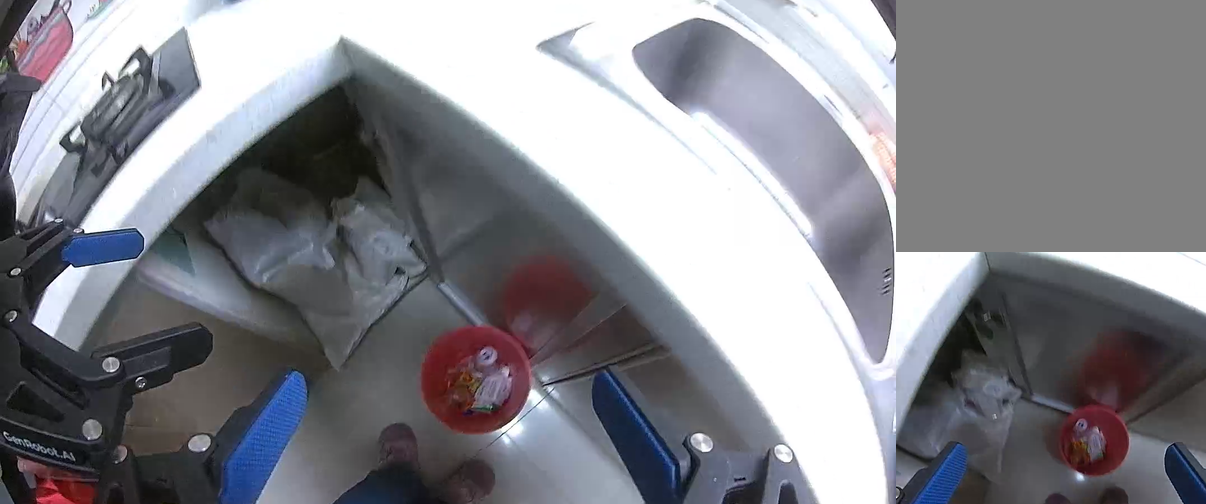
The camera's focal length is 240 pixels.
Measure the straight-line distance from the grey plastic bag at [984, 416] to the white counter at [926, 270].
23.0 inches

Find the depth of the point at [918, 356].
8.1 inches

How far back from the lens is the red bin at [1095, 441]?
31.7 inches

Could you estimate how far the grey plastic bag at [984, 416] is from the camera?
29.1 inches

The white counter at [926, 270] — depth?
8.5 inches

